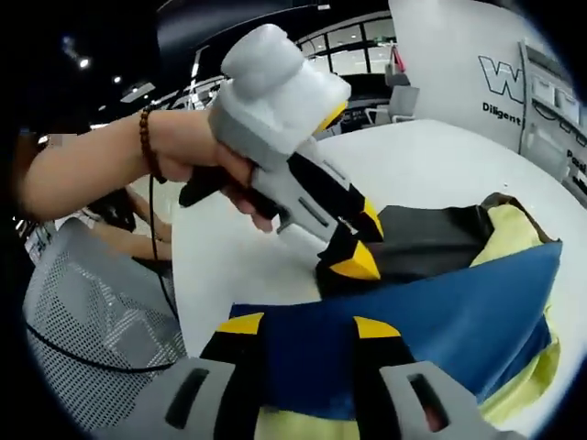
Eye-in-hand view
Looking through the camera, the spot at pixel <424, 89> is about 1639 mm away.
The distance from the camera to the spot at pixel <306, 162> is 152 mm.
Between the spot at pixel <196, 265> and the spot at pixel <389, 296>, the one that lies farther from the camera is the spot at pixel <196, 265>.
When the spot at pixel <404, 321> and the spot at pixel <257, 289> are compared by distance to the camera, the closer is the spot at pixel <404, 321>.
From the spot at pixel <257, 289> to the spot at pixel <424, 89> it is 2850 mm.
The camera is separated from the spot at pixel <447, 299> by 115 mm.
